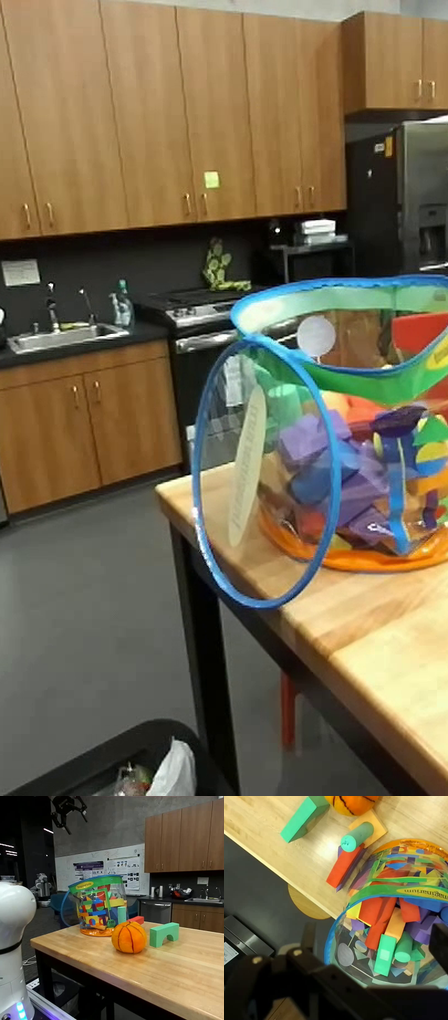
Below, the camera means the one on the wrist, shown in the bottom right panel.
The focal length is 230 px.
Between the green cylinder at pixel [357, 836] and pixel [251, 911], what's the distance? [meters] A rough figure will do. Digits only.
2.4
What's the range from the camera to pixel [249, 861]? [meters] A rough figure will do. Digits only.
2.3
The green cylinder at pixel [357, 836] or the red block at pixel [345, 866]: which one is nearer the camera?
green cylinder
